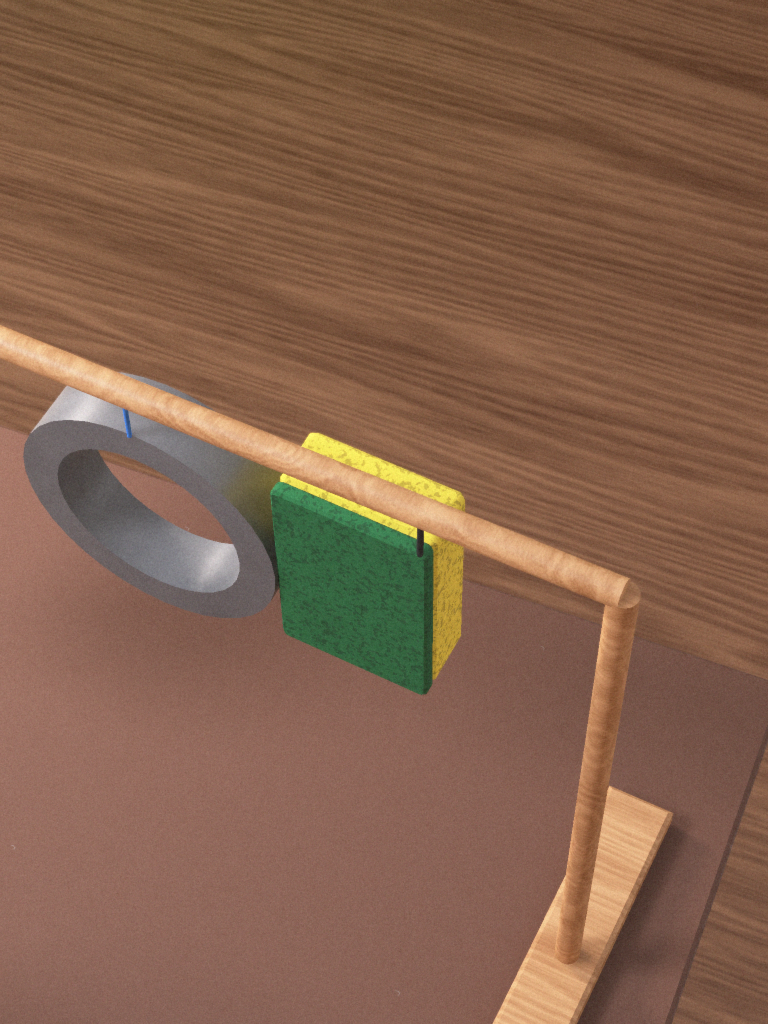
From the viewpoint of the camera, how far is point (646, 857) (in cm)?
92.7

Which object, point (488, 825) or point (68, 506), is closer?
point (68, 506)

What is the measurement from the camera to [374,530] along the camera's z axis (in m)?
0.72

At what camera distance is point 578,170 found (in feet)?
7.42

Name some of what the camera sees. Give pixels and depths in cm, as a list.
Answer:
- sponge (367, 574): 73.7 cm

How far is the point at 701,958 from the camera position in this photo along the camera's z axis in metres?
1.77

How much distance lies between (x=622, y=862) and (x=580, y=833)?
131 millimetres

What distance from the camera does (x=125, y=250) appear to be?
2202mm

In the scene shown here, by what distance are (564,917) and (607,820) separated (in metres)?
0.08

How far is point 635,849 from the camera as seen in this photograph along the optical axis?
92.9 centimetres

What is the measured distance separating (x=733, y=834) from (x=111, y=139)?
1509 millimetres

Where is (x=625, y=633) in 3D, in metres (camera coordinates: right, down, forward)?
(0.076, 0.038, 0.684)

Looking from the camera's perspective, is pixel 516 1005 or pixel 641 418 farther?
pixel 641 418

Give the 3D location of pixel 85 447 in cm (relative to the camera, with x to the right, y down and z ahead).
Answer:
(-10.5, -2.3, 76.3)

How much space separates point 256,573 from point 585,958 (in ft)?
0.80

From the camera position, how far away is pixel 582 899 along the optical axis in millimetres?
848

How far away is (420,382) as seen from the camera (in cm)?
210.3

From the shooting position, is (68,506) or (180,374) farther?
(180,374)
